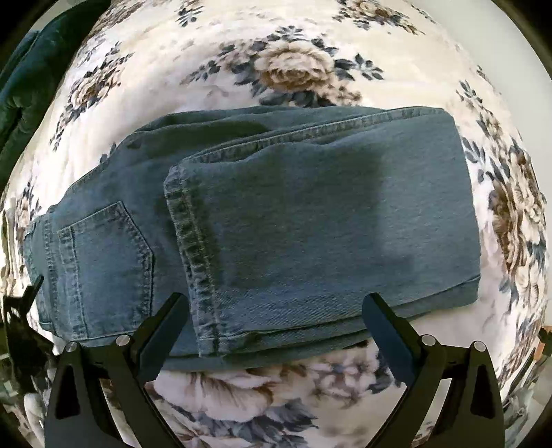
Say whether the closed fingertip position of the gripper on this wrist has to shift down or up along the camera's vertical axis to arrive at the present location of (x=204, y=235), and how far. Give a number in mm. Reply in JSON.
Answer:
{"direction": "up", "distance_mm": 34}

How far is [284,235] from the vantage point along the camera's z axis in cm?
16.2

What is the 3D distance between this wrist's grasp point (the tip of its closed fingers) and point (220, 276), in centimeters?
5.4

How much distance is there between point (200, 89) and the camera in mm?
198

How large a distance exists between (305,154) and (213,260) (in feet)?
0.358

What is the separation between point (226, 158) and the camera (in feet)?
0.534

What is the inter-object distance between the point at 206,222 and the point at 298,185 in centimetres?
7.6

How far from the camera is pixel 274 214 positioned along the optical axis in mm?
162

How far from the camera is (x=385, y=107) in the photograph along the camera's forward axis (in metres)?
0.193

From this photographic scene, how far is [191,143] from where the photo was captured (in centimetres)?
16.8

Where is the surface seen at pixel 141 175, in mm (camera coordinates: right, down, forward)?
(-125, -53, 165)

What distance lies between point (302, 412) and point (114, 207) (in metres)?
0.280

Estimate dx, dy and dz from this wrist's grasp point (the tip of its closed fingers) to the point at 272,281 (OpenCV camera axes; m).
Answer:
(-0.004, 0.001, 0.032)

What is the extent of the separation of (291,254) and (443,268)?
14.9 centimetres

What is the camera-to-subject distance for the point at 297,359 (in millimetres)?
162

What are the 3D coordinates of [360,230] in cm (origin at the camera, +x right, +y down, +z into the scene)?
(6.8, -0.2, 16.3)

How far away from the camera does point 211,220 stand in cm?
15.8

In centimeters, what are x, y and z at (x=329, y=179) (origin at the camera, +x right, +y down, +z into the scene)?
(4.2, -4.2, 16.1)

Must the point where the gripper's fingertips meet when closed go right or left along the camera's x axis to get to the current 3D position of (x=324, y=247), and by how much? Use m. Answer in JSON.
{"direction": "right", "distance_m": 0.036}

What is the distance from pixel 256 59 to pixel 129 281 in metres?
0.285

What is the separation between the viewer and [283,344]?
155 millimetres

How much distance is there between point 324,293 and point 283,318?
0.037m
